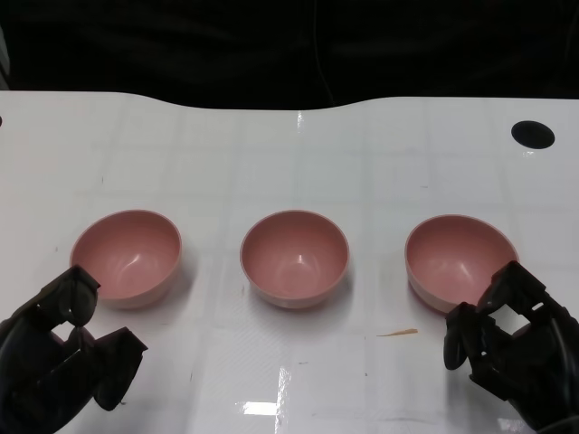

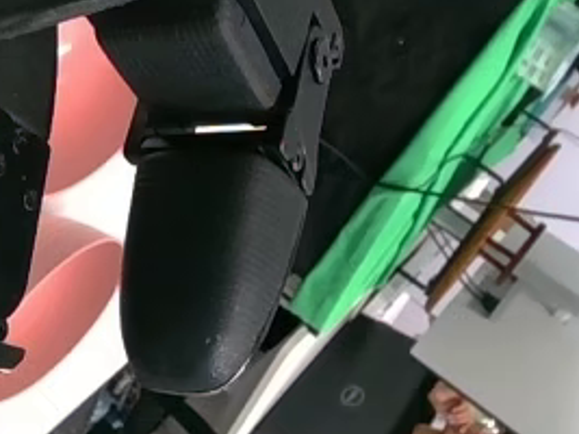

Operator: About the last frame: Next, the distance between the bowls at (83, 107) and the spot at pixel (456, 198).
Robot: approximately 3.4 feet
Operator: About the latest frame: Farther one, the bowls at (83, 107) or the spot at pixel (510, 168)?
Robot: the spot at pixel (510, 168)
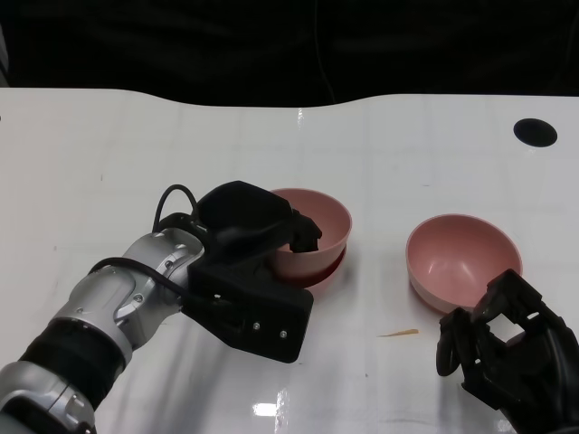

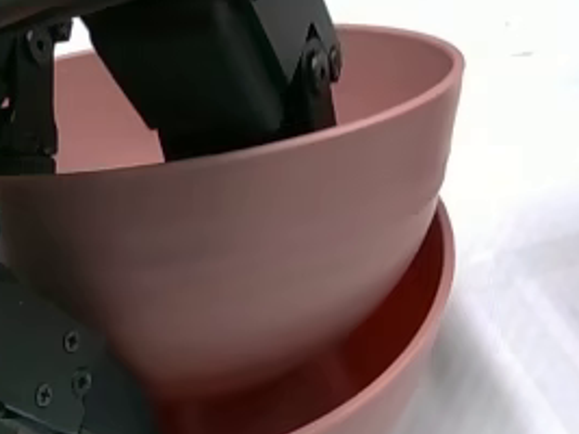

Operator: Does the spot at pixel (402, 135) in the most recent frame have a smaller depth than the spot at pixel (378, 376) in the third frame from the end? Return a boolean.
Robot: true
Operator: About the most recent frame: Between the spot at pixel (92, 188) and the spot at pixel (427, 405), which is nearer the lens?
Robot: the spot at pixel (92, 188)
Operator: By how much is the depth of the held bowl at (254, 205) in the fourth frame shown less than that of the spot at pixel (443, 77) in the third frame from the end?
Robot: 2.9 feet
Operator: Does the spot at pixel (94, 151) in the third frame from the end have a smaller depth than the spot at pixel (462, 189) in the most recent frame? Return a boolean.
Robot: false
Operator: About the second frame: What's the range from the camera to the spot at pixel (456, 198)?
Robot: approximately 4.5 feet
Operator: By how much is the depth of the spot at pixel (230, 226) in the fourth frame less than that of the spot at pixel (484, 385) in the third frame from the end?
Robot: 4.7 feet
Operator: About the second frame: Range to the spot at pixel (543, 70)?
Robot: approximately 3.6 feet
